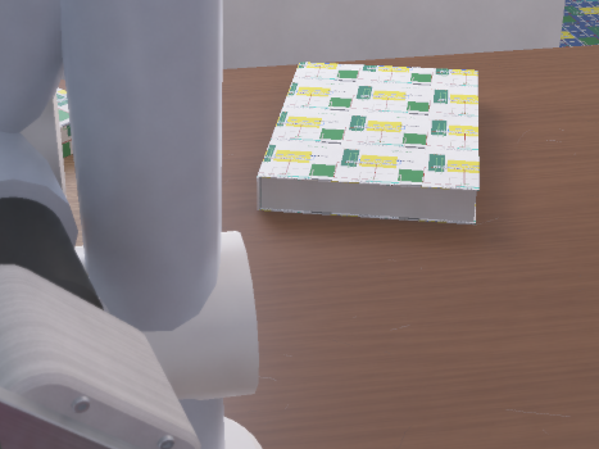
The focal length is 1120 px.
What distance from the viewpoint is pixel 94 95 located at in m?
0.37

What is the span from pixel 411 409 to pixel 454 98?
1.240 feet

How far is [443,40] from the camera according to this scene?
1429mm

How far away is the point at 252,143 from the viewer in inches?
35.78

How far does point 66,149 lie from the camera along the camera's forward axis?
0.88 m

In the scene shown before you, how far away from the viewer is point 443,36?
1.43 meters

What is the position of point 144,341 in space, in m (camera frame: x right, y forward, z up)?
(-0.049, 0.353, -0.037)

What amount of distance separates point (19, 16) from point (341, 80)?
0.61 meters

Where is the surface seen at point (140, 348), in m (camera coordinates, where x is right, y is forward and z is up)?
(-0.049, 0.346, -0.039)

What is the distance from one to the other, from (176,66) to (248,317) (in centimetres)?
12.7

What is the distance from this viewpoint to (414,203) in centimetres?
79.1

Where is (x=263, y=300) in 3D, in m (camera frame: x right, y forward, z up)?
(-0.023, 0.703, -0.048)

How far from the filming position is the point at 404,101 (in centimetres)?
91.3

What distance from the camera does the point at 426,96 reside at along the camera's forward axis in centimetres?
92.3

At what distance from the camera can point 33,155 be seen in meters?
0.39

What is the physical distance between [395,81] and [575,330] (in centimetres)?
34.2
